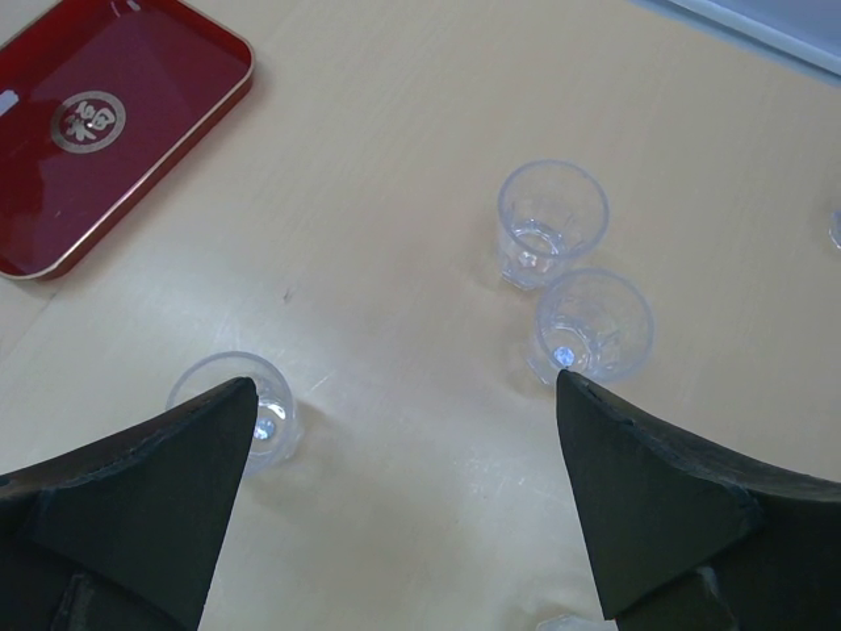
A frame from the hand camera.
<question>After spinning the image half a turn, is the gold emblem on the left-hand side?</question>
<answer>No</answer>
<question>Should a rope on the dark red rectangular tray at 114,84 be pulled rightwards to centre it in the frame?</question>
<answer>Yes</answer>
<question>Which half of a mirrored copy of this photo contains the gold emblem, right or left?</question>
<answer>Right</answer>
